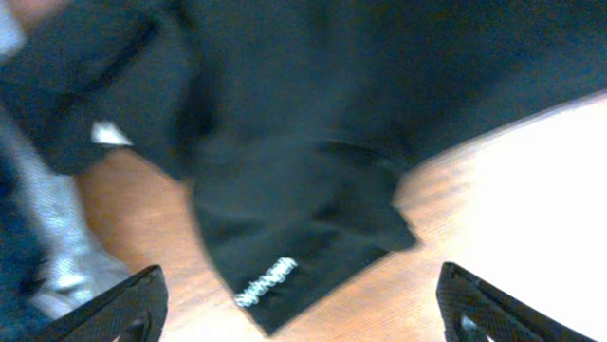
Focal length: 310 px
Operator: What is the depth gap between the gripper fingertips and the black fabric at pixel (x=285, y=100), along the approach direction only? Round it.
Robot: Approximately 15 centimetres
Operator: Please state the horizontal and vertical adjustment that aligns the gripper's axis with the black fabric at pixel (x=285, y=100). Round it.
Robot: Left by 1 centimetre, then up by 2 centimetres
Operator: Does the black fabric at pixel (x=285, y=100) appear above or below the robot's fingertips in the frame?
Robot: Above
